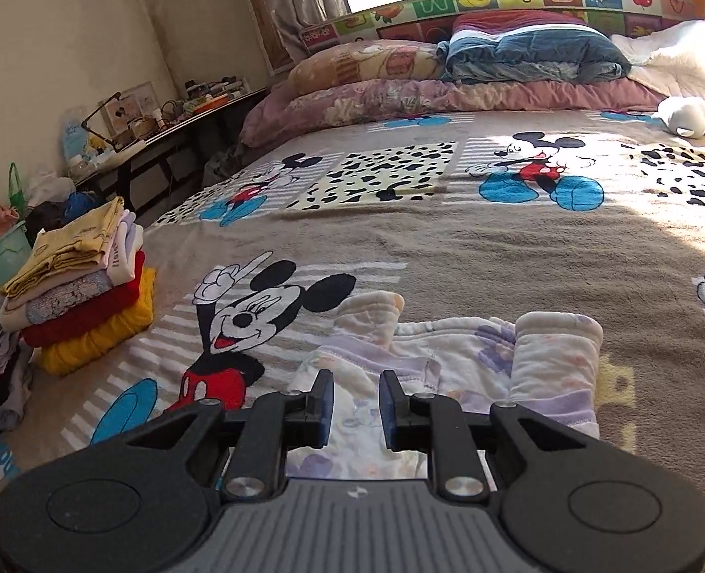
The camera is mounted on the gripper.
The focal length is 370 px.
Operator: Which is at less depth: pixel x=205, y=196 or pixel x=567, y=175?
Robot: Pixel x=567, y=175
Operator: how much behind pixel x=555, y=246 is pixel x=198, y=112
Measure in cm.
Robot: About 108.0 centimetres
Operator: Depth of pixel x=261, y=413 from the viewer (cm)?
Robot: About 8.1 centimetres
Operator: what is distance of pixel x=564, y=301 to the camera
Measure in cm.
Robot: About 28.6 centimetres
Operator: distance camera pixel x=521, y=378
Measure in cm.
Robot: About 22.1 centimetres
